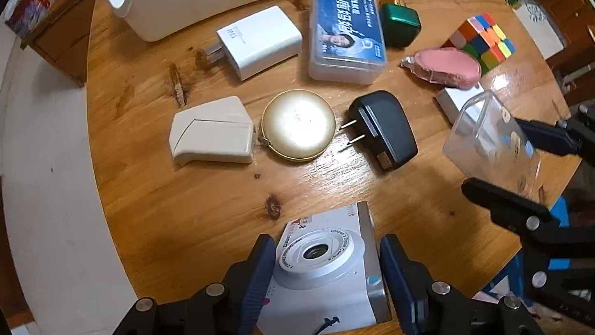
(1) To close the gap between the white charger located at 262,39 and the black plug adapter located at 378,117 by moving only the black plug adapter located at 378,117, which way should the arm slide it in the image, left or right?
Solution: Left.
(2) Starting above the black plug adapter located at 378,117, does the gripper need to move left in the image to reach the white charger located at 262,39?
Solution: Yes.
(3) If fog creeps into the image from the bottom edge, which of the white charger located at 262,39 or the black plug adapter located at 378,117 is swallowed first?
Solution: The black plug adapter.
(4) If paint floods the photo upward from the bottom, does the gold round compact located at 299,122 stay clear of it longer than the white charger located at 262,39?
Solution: No.
